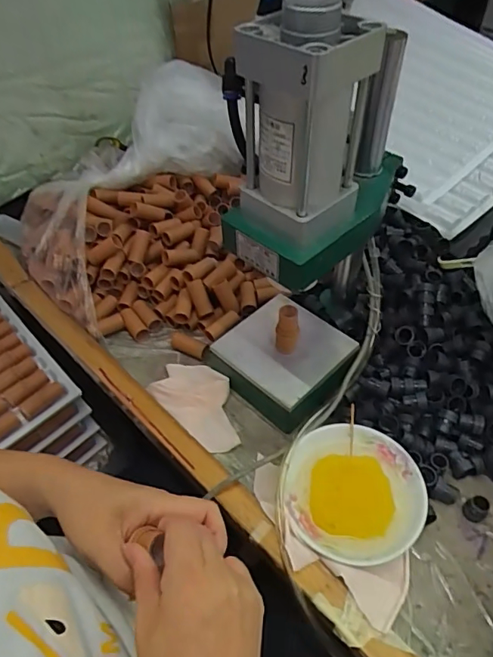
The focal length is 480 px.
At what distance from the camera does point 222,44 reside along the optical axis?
0.894 m

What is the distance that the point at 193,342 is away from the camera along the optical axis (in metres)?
0.595

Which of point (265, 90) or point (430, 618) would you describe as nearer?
point (265, 90)

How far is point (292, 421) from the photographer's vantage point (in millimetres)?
530

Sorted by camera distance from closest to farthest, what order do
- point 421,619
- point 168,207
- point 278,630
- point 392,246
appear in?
point 421,619 → point 278,630 → point 392,246 → point 168,207

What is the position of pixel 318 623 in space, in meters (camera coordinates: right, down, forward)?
(0.061, 0.249, 0.402)

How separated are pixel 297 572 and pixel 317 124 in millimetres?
357

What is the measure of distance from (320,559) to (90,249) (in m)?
0.473

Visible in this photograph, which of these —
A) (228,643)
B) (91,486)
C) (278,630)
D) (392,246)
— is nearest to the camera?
(228,643)

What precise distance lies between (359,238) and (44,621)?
0.351 meters

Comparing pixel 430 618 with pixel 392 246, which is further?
pixel 392 246

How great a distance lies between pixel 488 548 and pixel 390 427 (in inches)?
5.51

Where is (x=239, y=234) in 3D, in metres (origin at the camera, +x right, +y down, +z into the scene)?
(-0.006, -0.080, 0.405)

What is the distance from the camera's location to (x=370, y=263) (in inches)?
22.39

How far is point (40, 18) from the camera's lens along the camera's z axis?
635 mm

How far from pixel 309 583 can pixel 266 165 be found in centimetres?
34.7

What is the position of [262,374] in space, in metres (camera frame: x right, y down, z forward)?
(0.018, 0.050, 0.519)

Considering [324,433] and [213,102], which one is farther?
[213,102]

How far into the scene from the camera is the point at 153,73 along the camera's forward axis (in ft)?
2.214

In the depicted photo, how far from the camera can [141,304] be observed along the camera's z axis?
0.638 m

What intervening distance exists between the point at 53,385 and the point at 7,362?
75 millimetres

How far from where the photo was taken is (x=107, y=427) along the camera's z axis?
72.7 cm

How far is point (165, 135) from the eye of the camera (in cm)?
69.1
